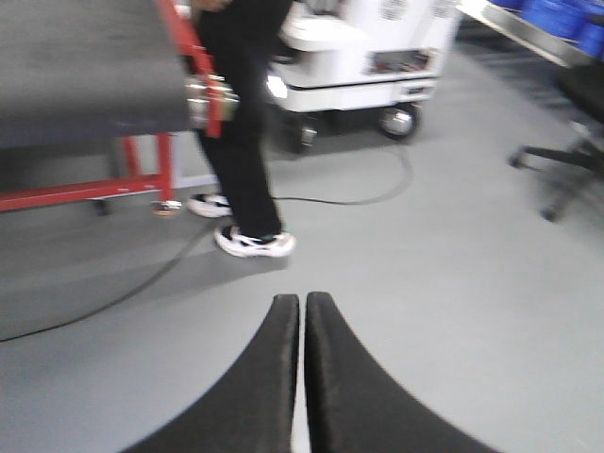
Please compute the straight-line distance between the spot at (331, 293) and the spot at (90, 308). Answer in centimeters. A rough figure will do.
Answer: Going straight from the spot at (331, 293) to the spot at (90, 308) covers 72 centimeters.
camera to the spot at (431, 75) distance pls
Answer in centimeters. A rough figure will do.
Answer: The range from the camera to the spot at (431, 75) is 208 centimeters.
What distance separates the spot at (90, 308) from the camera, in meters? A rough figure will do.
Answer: Along the camera's viewing axis, the spot at (90, 308) is 1.35 meters out.
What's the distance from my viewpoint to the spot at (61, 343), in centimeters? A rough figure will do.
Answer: In this image, the depth of the spot at (61, 343) is roughly 125 centimeters.
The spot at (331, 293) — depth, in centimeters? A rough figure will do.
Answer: The spot at (331, 293) has a depth from the camera of 151 centimeters.
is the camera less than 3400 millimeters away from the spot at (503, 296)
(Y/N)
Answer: Y
